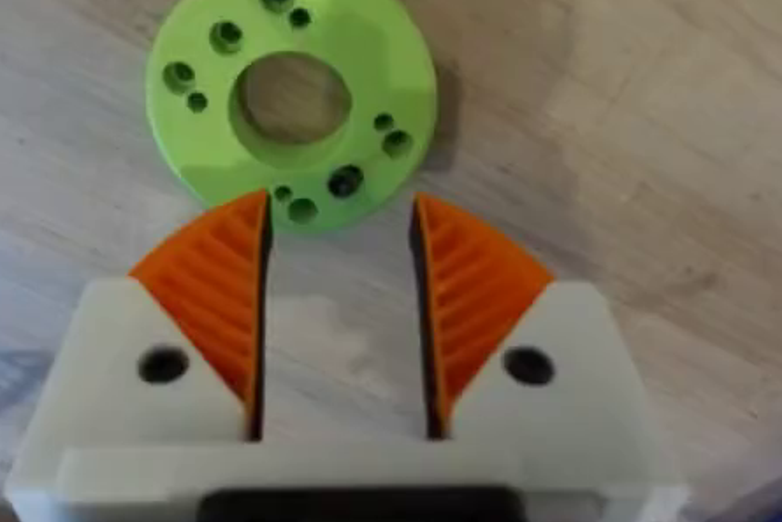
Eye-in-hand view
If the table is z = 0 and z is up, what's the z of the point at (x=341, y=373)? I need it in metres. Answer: 0.000 m
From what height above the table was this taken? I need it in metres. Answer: 0.204 m
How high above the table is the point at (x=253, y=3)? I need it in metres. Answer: 0.019 m
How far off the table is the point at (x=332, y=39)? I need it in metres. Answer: 0.018 m
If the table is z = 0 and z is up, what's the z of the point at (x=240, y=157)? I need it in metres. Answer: 0.019 m
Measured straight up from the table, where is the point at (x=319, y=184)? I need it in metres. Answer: 0.019 m
